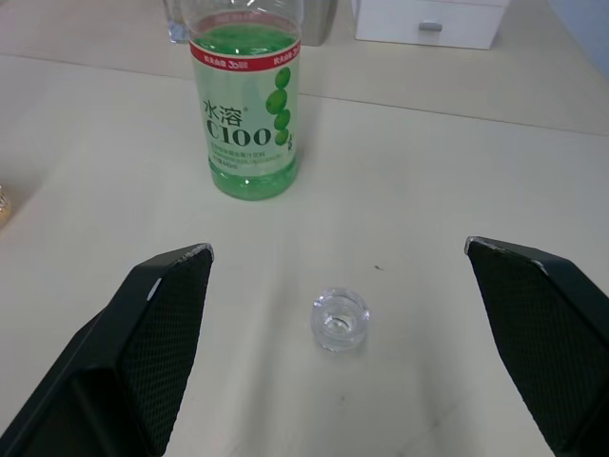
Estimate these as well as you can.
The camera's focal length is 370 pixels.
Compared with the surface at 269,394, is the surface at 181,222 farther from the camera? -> Yes.
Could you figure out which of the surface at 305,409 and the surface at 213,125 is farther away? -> The surface at 213,125.
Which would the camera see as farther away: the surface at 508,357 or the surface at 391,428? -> The surface at 391,428.
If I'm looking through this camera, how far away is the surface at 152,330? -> 0.065 m.
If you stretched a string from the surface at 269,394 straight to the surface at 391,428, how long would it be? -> 0.059 m.
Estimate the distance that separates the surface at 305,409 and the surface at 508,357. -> 0.117 m.
